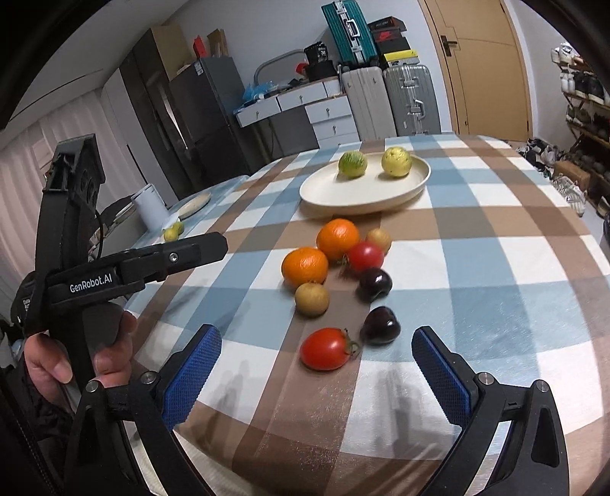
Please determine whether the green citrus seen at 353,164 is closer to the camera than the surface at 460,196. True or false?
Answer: false
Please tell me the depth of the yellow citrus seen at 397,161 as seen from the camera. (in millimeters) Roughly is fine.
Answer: ~312 mm
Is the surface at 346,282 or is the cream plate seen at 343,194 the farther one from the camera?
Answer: the cream plate seen at 343,194
